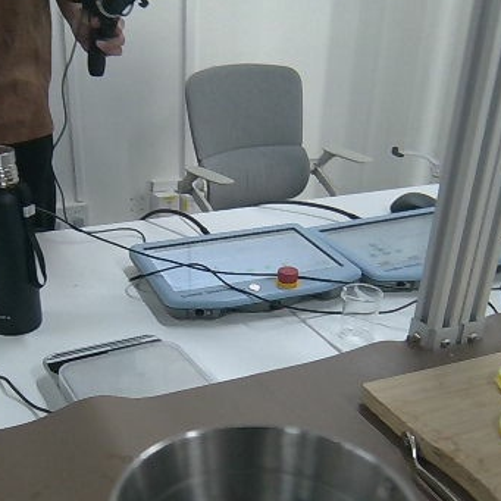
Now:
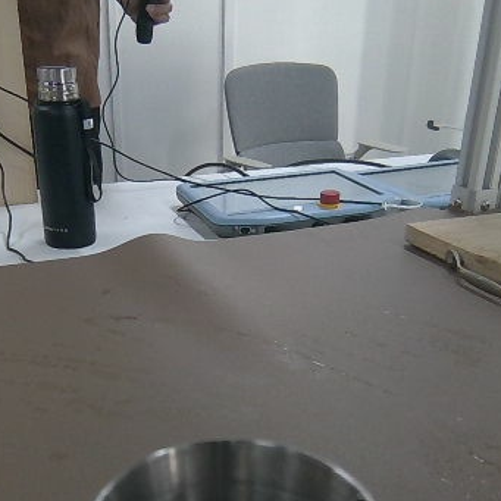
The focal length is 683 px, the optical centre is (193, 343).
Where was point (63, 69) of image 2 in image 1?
[2, 155]
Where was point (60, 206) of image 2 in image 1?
[3, 296]
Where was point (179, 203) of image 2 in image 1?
[133, 267]
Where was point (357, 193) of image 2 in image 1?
[316, 261]
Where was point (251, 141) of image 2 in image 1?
[213, 148]
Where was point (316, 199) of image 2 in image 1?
[274, 274]
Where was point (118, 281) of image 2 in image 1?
[50, 477]
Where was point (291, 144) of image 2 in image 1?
[254, 152]
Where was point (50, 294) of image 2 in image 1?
out of view
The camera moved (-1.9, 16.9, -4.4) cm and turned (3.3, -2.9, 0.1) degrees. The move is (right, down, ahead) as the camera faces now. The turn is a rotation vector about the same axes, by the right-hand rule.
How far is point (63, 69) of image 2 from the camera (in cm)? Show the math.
Same point in image 1: (2, 155)
Lens distortion: small
Without the rotation = (2, 155) rotated by (-3.3, 2.9, -0.1) degrees = (41, 199)
Parallax in y = 199 - 69 = 130 px
Pixels from centre = 199 - 343 = -144 px
Depth = (focal length × move down - pixels from centre × move ahead) / parallax = (683 × 16.9 - (-144) × (-4.4)) / 130 = (11542.7 - 633.6) / 130 = 10909.1 / 130 = 83.9 cm
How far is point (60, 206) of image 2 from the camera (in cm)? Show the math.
Same point in image 1: (3, 296)
Lens distortion: small
Without the rotation = (3, 296) rotated by (-3.3, 2.9, -0.1) degrees = (40, 336)
Parallax in y = 336 - 206 = 130 px
Pixels from centre = 336 - 343 = -7 px
Depth = (focal length × move down - pixels from centre × move ahead) / parallax = (683 × 16.9 - (-7) × (-4.4)) / 130 = (11542.7 - 30.8) / 130 = 11511.9 / 130 = 88.6 cm
